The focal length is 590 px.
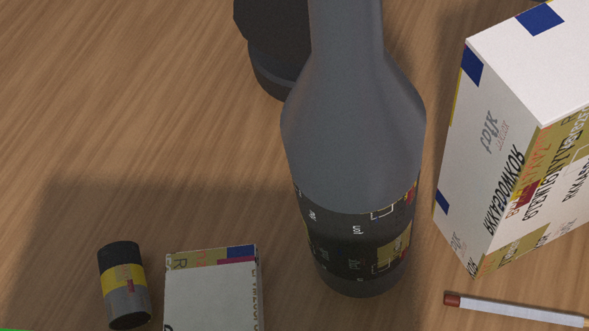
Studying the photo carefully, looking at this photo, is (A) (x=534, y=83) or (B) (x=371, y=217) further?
(B) (x=371, y=217)

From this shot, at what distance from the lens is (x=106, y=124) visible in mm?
559

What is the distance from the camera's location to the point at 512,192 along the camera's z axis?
317mm

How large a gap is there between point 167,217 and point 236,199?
0.198 ft

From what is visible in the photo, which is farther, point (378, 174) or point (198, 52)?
point (198, 52)

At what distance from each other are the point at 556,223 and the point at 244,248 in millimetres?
227

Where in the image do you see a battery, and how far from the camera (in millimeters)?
(124, 286), 439 millimeters

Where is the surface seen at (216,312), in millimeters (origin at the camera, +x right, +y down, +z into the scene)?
(-57, 107, 426)

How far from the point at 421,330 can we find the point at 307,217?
14.3 cm

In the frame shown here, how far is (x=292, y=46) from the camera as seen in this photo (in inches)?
19.00

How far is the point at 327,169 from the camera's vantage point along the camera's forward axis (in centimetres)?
28.5

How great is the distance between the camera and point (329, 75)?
25.3 cm

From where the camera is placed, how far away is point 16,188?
534 mm

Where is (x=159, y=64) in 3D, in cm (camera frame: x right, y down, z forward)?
(-13.6, -10.1, 58.9)

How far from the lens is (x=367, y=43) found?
236mm

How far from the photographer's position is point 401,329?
43.0 cm

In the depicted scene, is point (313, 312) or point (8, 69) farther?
point (8, 69)

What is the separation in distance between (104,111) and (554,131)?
42.5 cm
